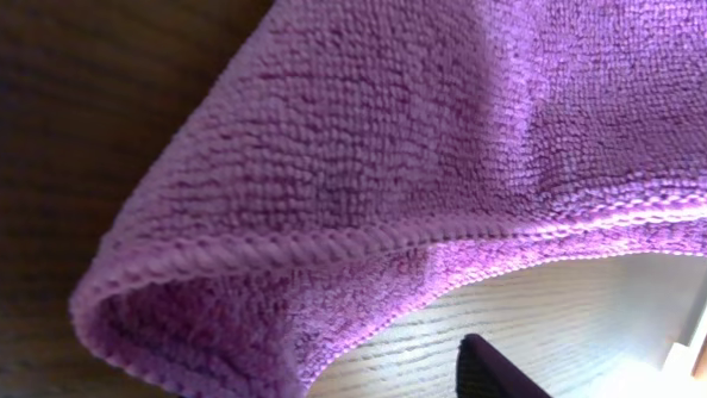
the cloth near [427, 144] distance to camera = 8 cm
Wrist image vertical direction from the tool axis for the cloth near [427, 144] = Up
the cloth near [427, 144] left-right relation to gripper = Right
